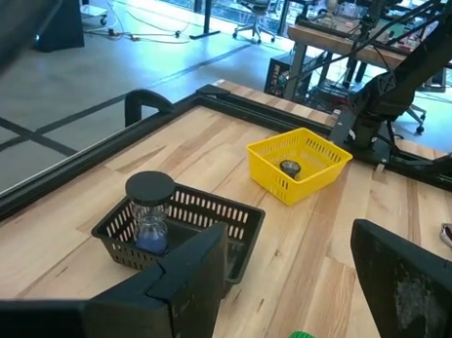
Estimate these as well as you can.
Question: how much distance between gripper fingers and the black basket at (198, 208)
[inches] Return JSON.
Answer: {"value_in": 11.8}

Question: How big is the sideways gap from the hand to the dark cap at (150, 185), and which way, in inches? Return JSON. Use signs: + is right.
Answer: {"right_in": -4.8}

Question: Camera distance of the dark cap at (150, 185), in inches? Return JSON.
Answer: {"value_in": 12.0}

